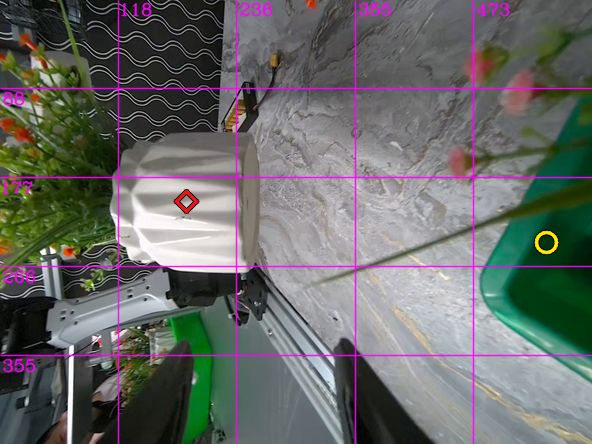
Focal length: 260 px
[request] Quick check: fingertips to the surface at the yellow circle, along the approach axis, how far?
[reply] 0.045 m
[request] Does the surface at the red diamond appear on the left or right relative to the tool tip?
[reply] left
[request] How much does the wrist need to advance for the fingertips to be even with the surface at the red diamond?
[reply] 0.064 m
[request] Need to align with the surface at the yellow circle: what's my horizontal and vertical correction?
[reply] 0.137 m right, 0.018 m up
